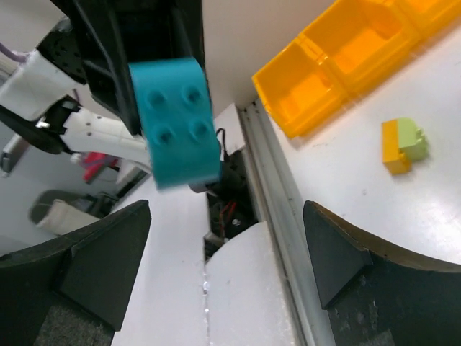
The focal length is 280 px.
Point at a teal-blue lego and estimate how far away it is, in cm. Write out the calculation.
Location: (173, 101)
Edges: (165, 61), (190, 182)
Size in the image = √((190 - 165)² + (182 - 61)²) = 124 px
True size ≈ 5.9 cm
Distance from the camera = focal length × true size / size in the image = 280 × 5.9 / 124 = 13.3 cm
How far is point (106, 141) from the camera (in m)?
0.474
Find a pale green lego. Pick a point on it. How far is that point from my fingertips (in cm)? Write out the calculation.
Where the fingertips would meet: pixel (225, 207), depth ≈ 14.9 cm
Pale green lego: pixel (413, 144), depth ≈ 32.2 cm
Forward = object depth - fingertip depth = 32.2 - 14.9 = 17.3 cm
Right of the fingertips ≈ 21.0 cm
Down from the fingertips ≈ -5.0 cm
Total distance = √(forward² + right² + down²) = √(17.3² + 21.0² + (-5.0)²) = 27.7 cm
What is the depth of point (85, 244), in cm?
8.8
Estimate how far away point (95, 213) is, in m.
2.390
